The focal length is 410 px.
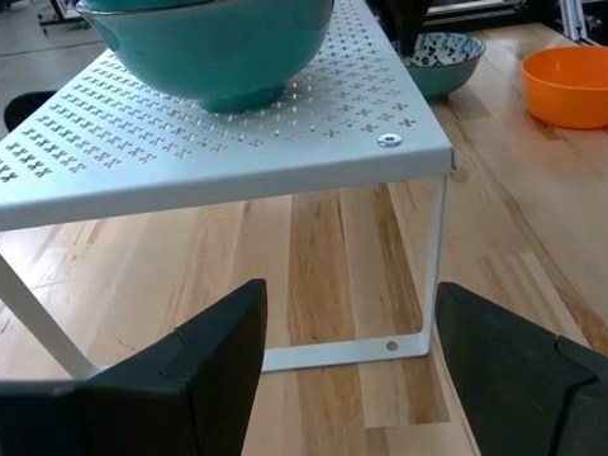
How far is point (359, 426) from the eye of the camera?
21.2 cm

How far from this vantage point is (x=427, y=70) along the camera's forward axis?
17.21 inches

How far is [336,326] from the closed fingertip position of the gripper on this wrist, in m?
0.160

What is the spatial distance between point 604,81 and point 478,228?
0.903 ft

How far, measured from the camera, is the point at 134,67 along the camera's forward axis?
0.172 metres

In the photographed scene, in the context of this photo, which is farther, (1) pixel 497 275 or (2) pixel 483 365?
(1) pixel 497 275

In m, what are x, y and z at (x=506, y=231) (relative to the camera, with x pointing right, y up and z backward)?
(0.153, -0.002, -0.303)

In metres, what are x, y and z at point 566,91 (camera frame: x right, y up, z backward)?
(0.245, 0.127, -0.369)

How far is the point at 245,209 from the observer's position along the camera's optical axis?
0.378 metres

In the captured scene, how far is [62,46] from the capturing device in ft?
14.619

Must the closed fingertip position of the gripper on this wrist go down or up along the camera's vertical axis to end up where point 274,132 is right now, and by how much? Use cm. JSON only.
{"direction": "up", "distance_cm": 6.2}

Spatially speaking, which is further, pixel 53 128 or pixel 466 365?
pixel 53 128

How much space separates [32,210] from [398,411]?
0.195 metres

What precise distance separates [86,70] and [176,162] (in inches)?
7.61

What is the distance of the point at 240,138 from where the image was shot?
0.181 metres

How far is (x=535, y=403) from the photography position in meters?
0.065

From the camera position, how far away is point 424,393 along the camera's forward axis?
0.719 ft

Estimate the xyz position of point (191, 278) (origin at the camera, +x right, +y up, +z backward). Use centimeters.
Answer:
(-8.6, -3.8, -31.8)

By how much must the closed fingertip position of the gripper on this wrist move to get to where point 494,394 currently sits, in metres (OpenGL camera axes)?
(0.022, -0.012, 0.032)

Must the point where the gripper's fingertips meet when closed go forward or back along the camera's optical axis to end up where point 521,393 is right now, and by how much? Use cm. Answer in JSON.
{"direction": "back", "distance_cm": 4.0}

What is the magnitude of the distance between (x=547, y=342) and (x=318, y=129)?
128 millimetres

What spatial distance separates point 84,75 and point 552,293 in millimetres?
352

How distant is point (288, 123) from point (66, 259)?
0.901 ft

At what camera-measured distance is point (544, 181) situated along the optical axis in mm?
342

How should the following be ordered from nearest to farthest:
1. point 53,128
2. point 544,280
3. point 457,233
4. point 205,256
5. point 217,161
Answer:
point 217,161 → point 53,128 → point 544,280 → point 457,233 → point 205,256

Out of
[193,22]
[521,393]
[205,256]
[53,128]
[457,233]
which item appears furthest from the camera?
[205,256]

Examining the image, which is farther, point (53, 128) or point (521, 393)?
point (53, 128)
